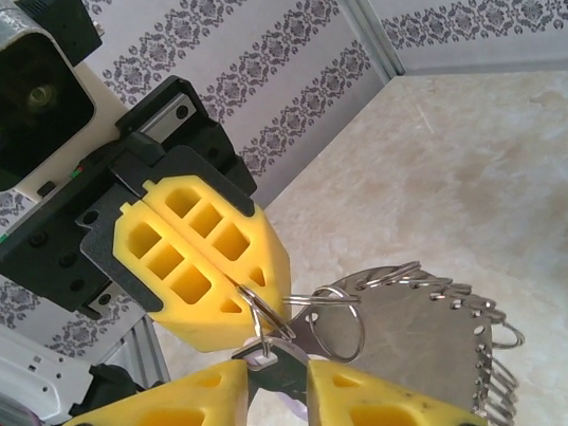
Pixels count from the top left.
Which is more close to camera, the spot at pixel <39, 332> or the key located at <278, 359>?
The key located at <278, 359>, I think.
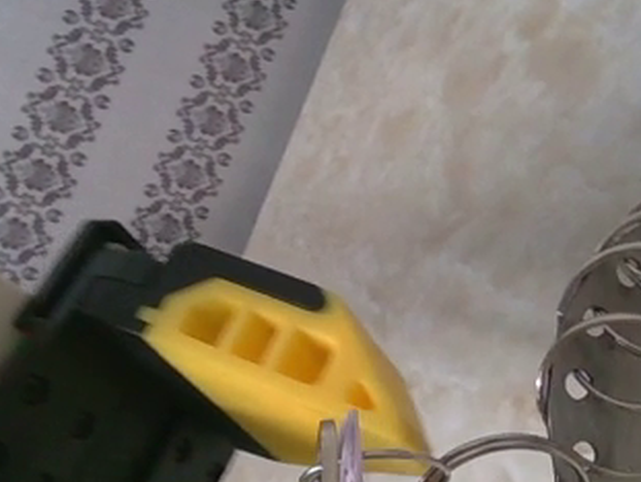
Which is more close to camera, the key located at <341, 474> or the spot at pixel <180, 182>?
The key located at <341, 474>, I think.
